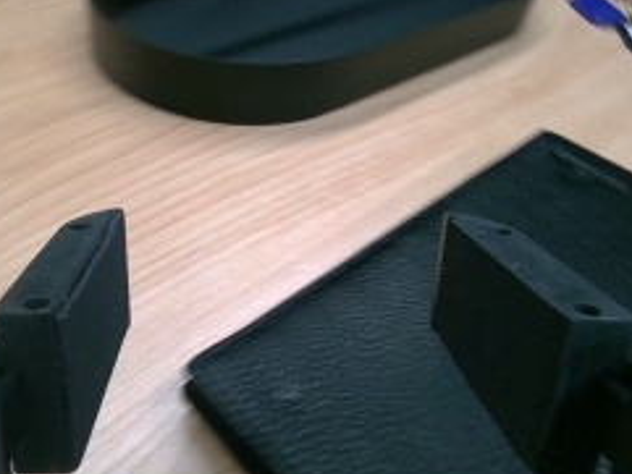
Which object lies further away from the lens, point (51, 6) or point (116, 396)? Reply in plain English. Point (51, 6) is the farther one.
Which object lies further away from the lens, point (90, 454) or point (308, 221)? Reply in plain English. Point (308, 221) is the farther one.
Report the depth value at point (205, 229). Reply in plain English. 198 mm, roughly.
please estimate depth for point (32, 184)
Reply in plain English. 198 mm, roughly.
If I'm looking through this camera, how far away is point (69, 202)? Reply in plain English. 195 mm or so.
